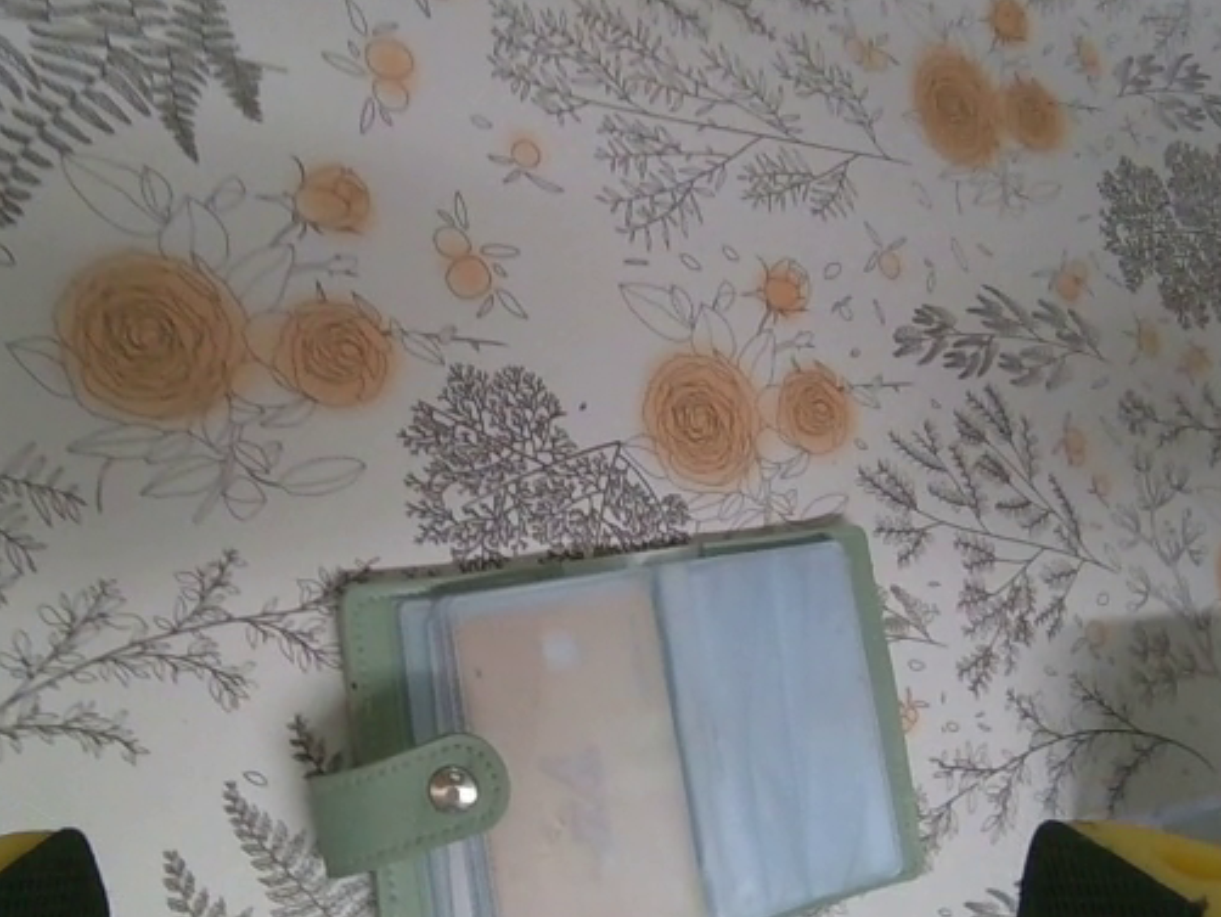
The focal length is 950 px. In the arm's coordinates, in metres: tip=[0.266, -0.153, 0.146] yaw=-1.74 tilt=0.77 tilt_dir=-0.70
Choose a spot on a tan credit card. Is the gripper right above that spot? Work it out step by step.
Tan credit card: pixel (570, 779)
Where the gripper would land: (303, 786)
Gap right in the image: about 0.065 m
Gap up in the image: about -0.001 m
Image right, in the arm's axes = (cos(yaw), sin(yaw)) = (cos(-1.74), sin(-1.74)) = (-0.168, -0.986)
Image up, in the arm's axes = (-sin(yaw), cos(yaw)) = (0.986, -0.168)
Move = gap right * image right + gap up * image up = 0.065 * (-0.168, -0.986) + (-0.001) * (0.986, -0.168) = (-0.012, -0.064) m
Goal = tip + move = (0.266, -0.153) + (-0.012, -0.064) = (0.254, -0.217) m
Length of the move = sqrt((-0.012)^2 + (-0.064)^2) = 0.065 m
Lined up (within 0.02 m)? 0.065 >= 0.02, so no
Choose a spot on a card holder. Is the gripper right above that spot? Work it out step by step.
Card holder: pixel (619, 767)
Where the gripper would land: (303, 786)
Gap right in the image: about 0.078 m
Gap up in the image: about 0.001 m
Image right, in the arm's axes = (cos(yaw), sin(yaw)) = (cos(-1.74), sin(-1.74)) = (-0.168, -0.986)
Image up, in the arm's axes = (-sin(yaw), cos(yaw)) = (0.986, -0.168)
Move = gap right * image right + gap up * image up = 0.078 * (-0.168, -0.986) + 0.001 * (0.986, -0.168) = (-0.012, -0.077) m
Goal = tip + move = (0.266, -0.153) + (-0.012, -0.077) = (0.254, -0.230) m
Length of the move = sqrt((-0.012)^2 + (-0.077)^2) = 0.078 m
Lined up (within 0.02 m)? 0.078 >= 0.02, so no
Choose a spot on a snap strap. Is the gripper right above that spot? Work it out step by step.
Snap strap: pixel (412, 803)
Where the gripper would land: (303, 786)
Gap right in the image: about 0.020 m
Gap up in the image: about -0.003 m
Image right, in the arm's axes = (cos(yaw), sin(yaw)) = (cos(-1.74), sin(-1.74)) = (-0.168, -0.986)
Image up, in the arm's axes = (-sin(yaw), cos(yaw)) = (0.986, -0.168)
Move = gap right * image right + gap up * image up = 0.020 * (-0.168, -0.986) + (-0.003) * (0.986, -0.168) = (-0.006, -0.019) m
Goal = tip + move = (0.266, -0.153) + (-0.006, -0.019) = (0.260, -0.172) m
Length of the move = sqrt((-0.006)^2 + (-0.019)^2) = 0.01992 m
Lined up (within 0.02 m)? 0.01992 < 0.02, so yes
